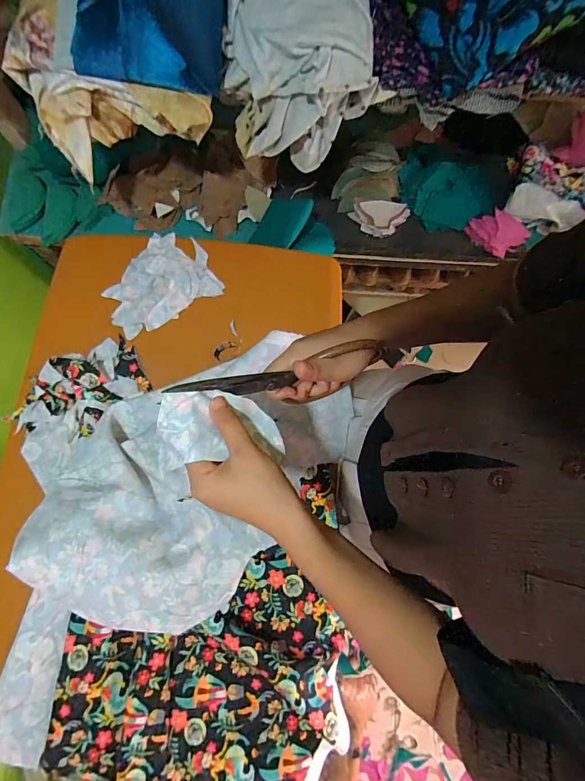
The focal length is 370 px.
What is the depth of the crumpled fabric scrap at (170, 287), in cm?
61.1
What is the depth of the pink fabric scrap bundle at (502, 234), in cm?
73.8
